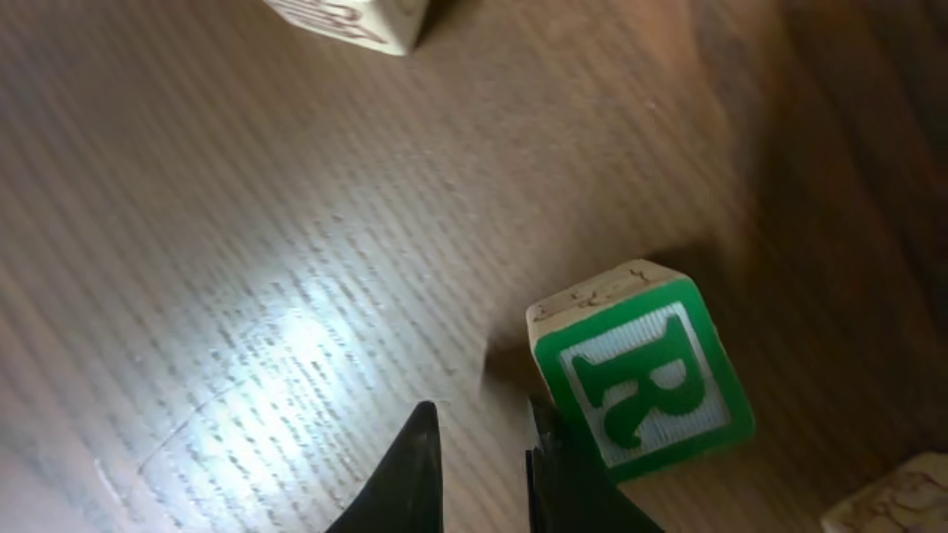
Report the depth value at the green-edged cube.
A. 15 cm
B. 8 cm
-> B.
Based on this wrist cam shot, is the green-edged cube left of where the TCP is now?
A. Yes
B. No
-> B.
